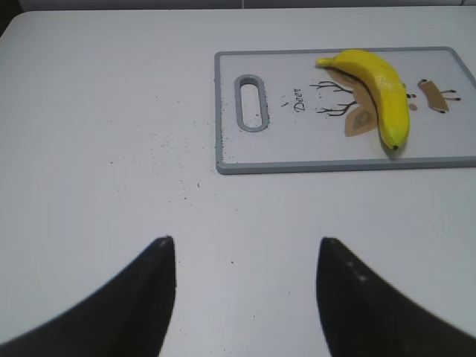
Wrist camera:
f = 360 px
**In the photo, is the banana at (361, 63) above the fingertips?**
Yes.

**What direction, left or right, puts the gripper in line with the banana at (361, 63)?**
Right.

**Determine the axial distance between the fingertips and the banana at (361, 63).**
About 15.9 inches.

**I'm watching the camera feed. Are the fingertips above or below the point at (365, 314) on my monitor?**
Above.

